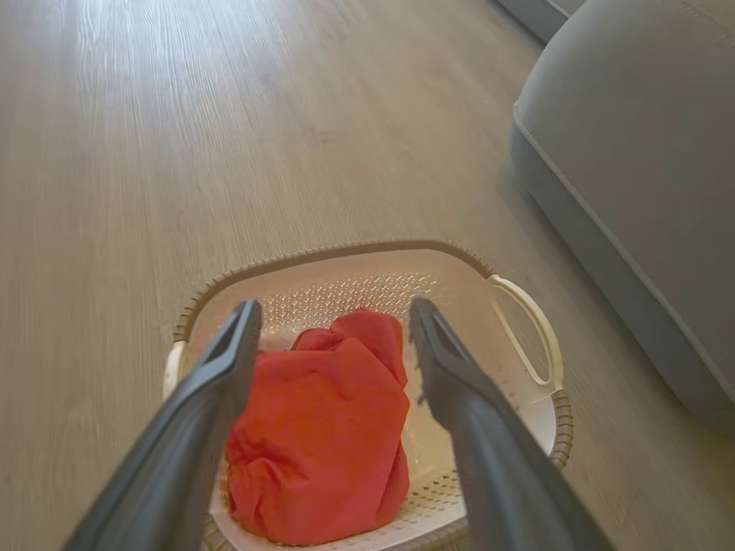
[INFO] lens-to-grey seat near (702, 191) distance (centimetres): 39
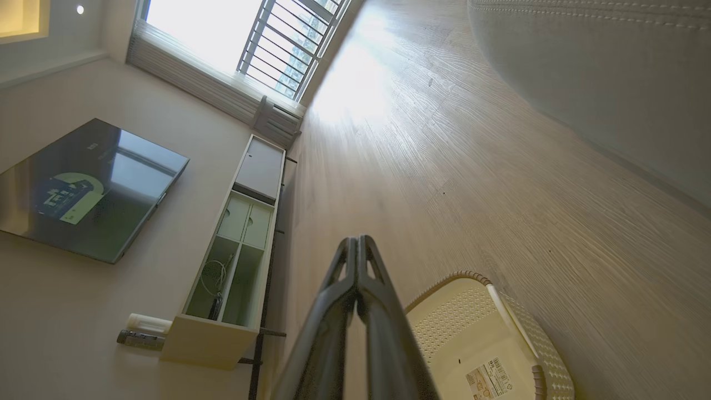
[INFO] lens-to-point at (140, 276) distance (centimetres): 152
